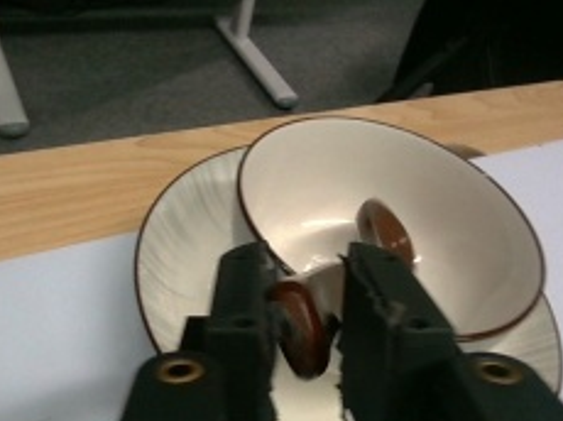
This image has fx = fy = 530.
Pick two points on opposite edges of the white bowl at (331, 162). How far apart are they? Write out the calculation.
Physical size ≈ 11.3 cm
Edge pixels: (243, 159), (541, 277)
Size in the image = √((541 − 243)² + (277 − 159)²) = 321 px
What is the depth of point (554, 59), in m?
1.161
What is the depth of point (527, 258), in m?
0.192
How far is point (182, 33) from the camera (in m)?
1.710
